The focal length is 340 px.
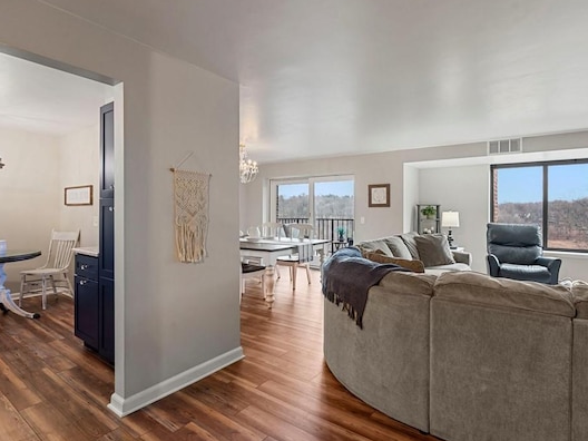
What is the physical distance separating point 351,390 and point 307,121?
10.1 feet

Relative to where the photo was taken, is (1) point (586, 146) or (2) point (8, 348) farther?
(1) point (586, 146)

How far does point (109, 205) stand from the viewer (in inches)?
106

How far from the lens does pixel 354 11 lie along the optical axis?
1841 mm

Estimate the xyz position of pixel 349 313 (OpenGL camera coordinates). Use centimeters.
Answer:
(38, -64, -229)

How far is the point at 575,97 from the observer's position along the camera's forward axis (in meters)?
3.14

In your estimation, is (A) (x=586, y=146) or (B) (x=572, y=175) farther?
(B) (x=572, y=175)

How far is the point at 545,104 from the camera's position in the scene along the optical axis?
3.34 metres

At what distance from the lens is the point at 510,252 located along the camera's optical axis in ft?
16.0

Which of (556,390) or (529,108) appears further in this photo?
(529,108)

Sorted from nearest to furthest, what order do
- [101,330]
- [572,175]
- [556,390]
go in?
1. [556,390]
2. [101,330]
3. [572,175]

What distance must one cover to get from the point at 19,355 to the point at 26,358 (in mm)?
101

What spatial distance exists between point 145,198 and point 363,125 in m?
3.03

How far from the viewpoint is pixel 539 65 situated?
2.47 metres

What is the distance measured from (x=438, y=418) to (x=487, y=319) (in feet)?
2.08

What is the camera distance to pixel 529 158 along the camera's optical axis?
5313 millimetres

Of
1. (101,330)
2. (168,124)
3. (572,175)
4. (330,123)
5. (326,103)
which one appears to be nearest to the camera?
(168,124)

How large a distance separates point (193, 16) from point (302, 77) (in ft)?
3.61

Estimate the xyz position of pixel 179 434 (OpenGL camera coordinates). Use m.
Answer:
(-0.64, -1.21, -1.95)

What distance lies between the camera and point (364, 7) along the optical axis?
180 cm

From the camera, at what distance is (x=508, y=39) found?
210cm

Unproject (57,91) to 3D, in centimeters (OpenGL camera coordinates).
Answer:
(-225, 123, -333)

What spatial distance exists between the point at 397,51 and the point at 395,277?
5.14 feet
